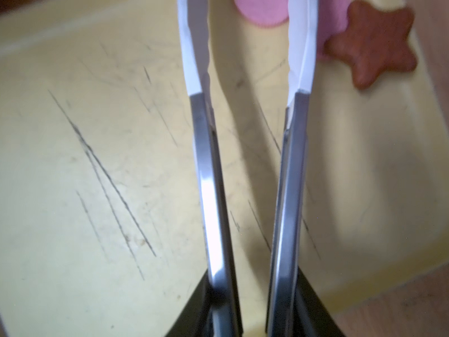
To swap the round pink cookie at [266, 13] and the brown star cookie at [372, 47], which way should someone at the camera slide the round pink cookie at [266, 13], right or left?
Right.
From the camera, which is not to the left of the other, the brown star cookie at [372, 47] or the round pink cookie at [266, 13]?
The brown star cookie.
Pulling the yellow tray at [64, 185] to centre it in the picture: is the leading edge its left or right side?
Right.
